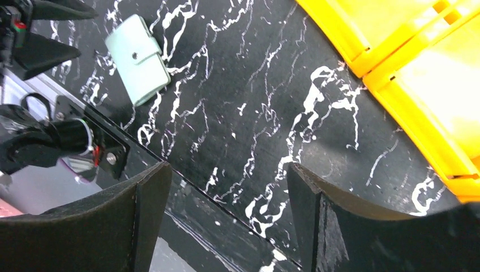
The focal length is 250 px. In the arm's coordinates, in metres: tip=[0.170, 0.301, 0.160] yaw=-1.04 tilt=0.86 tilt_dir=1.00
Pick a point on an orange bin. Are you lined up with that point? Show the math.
Orange bin: pixel (419, 85)
Where the gripper would land, going straight down: (292, 138)
Gap right in the picture ~ 0.115 m
Gap up in the picture ~ 0.054 m
Picture right, in the arm's axes = (cos(yaw), sin(yaw)) = (cos(-1.04), sin(-1.04)) = (0.506, -0.862)
Picture up, in the arm's axes = (-sin(yaw), cos(yaw)) = (0.862, 0.506)
Move = gap right * picture right + gap up * picture up = 0.115 * (0.506, -0.862) + 0.054 * (0.862, 0.506) = (0.105, -0.072) m
Goal = tip + move = (0.170, 0.301) + (0.105, -0.072) = (0.275, 0.229) m
Length of the move = sqrt(0.105**2 + (-0.072)**2) = 0.127 m
Lined up (within 0.02 m)? 0.127 >= 0.02, so no
